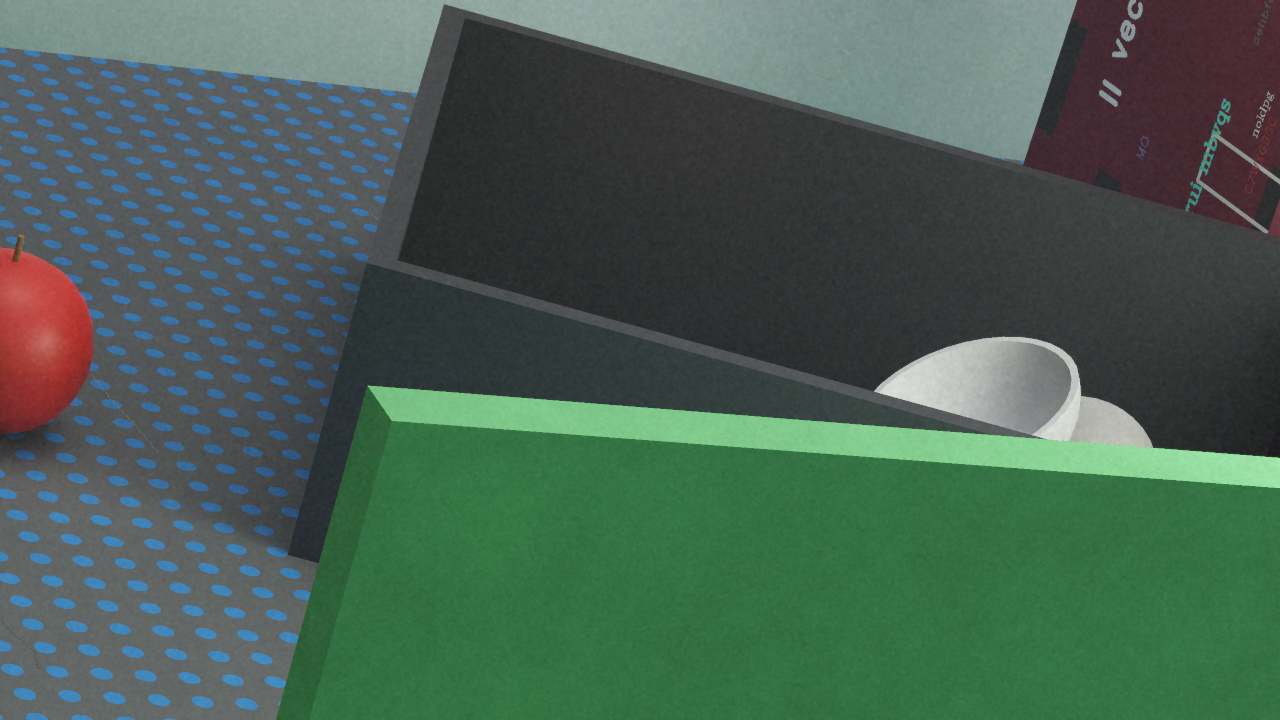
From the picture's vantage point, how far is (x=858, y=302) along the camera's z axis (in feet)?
6.39

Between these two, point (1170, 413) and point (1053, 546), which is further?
point (1170, 413)

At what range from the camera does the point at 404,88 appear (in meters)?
2.37

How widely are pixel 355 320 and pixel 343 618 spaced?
0.43 m

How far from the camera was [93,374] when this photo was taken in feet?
5.84

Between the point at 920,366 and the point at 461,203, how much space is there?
23.2cm

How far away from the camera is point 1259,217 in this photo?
6.422ft

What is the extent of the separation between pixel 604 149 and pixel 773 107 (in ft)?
0.24

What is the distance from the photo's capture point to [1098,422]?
5.989ft

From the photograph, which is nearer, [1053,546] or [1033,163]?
[1053,546]

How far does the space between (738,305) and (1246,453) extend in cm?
22.7

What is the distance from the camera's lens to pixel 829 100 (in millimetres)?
2470

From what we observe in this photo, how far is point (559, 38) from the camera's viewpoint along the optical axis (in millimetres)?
1917

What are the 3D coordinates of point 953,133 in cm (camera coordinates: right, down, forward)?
(17.2, -12.4, 251.1)

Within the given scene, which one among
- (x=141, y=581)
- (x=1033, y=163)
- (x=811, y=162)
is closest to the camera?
(x=141, y=581)

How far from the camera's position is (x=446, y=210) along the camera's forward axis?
1.94 meters

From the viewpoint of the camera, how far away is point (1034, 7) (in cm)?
249.2

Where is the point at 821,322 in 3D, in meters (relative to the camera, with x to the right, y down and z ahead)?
(0.077, -0.016, 1.951)

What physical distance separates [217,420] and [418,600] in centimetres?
55.7

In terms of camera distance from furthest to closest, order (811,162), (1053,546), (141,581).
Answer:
(811,162) → (141,581) → (1053,546)

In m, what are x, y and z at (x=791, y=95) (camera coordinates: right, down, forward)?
(0.081, -0.142, 2.460)

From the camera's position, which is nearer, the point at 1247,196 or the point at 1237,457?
the point at 1237,457

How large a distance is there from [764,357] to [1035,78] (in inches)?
23.57
